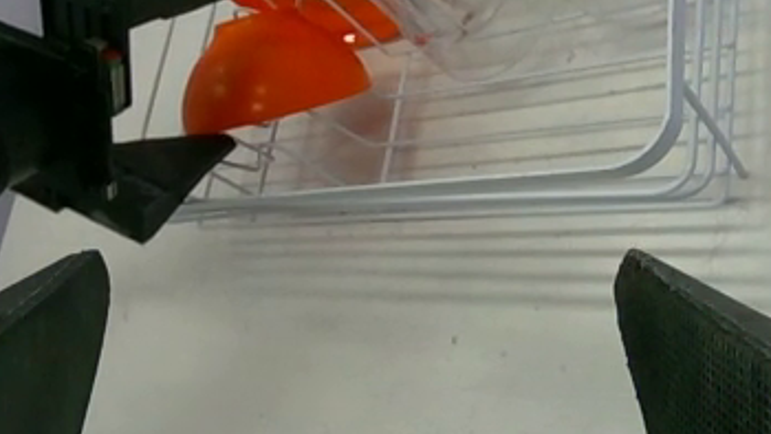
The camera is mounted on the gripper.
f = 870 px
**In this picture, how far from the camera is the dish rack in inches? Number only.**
17

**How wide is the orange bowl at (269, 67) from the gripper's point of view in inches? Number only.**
4

